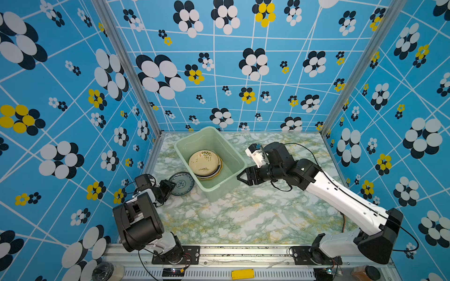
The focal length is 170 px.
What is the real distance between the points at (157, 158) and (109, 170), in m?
0.33
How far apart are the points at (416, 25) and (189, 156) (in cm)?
113.1
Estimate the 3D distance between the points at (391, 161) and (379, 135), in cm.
12.5
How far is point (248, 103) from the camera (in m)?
1.10
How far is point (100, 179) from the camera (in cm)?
72.4
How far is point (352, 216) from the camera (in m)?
0.44
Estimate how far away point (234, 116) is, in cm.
118.0
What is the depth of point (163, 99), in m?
1.06
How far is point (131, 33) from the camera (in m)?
0.79
